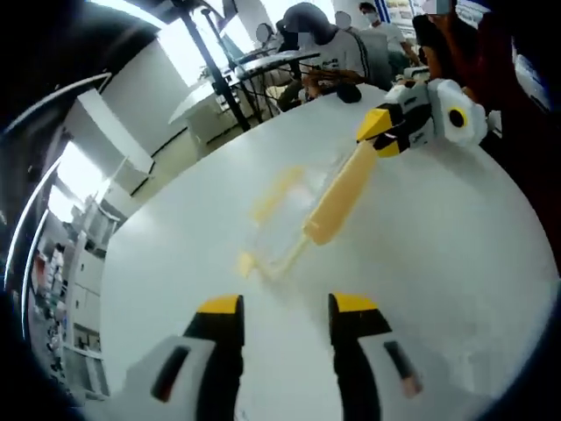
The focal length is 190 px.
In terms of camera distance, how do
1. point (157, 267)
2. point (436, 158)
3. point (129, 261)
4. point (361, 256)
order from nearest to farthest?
1. point (361, 256)
2. point (436, 158)
3. point (157, 267)
4. point (129, 261)

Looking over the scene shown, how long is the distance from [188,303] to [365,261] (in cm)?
27.2

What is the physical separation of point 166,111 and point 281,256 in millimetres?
5088

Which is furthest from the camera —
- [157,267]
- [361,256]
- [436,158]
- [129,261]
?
[129,261]

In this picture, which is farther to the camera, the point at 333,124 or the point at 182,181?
the point at 182,181

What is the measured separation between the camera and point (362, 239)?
0.210 metres

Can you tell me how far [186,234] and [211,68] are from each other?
0.575m

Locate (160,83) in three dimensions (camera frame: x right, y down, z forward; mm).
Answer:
(-2970, -3060, 2932)

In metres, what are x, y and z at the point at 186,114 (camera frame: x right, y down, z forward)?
(-0.970, -0.955, 1.481)

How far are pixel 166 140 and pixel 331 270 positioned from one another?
17.542 ft

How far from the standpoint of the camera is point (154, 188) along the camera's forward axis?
269.4cm

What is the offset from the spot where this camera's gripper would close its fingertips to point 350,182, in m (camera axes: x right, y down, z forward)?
(0.059, -0.074, 0.024)

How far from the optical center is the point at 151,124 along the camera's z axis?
137.61 inches

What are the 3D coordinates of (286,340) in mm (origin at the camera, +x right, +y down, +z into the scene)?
(3, 148, 172)

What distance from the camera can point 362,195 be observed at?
0.244 m

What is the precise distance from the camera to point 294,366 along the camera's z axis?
0.494ft

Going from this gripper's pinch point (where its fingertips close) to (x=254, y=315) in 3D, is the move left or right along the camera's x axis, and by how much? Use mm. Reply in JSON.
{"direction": "left", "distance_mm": 33}

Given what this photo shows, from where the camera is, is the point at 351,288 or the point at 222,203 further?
the point at 222,203

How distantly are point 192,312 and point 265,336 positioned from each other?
13.2 cm

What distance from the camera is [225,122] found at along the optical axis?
2477mm

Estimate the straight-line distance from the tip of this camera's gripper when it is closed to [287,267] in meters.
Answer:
0.104

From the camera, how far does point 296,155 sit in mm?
345

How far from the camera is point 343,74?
0.663 metres

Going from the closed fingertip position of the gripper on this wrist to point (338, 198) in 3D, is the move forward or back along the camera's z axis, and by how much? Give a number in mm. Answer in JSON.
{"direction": "forward", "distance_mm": 22}

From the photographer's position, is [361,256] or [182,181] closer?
[361,256]

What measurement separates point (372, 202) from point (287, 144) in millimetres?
225

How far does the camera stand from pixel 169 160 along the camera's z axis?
3.114m
